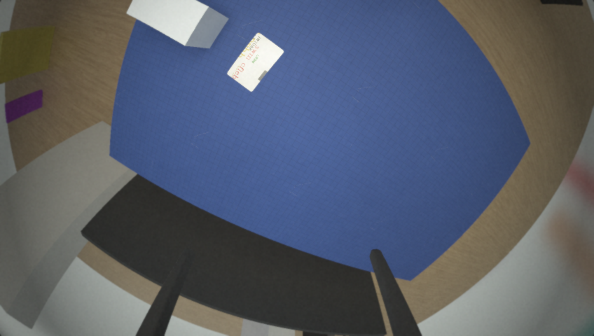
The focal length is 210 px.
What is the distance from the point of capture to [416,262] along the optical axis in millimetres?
556

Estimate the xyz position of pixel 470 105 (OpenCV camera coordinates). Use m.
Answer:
(0.365, -0.132, 0.327)

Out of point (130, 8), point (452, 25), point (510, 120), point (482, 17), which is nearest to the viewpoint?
point (130, 8)

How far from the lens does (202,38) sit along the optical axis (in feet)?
0.802

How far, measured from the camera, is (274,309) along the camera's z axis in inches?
19.57

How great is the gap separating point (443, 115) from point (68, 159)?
1.752 m

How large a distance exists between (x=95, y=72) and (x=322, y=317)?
2.096 metres

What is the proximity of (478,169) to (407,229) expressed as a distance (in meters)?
0.250

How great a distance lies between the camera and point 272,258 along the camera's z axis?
0.654m

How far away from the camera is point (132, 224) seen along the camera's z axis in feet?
1.497

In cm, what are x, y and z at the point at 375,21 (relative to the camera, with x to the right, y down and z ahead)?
(12.7, -23.9, 27.1)

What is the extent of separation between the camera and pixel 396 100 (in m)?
0.334

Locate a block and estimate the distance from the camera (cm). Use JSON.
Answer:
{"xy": [181, 20], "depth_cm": 19.8}

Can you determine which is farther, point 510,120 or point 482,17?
point 482,17

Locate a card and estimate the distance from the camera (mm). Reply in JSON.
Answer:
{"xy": [255, 61], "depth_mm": 306}

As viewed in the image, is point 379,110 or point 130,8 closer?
point 130,8

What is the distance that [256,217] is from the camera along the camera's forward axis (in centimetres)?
45.4

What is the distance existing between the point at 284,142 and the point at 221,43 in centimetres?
20.6

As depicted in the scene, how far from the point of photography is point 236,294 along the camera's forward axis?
48.2cm
